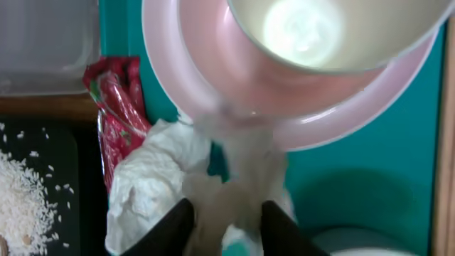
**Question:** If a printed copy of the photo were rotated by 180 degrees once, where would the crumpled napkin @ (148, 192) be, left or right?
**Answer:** right

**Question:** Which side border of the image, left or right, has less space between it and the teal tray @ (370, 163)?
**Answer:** right

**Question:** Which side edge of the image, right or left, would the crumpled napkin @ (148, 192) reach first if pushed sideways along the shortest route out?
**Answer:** left

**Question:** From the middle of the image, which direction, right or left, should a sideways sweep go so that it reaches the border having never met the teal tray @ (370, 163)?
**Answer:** left

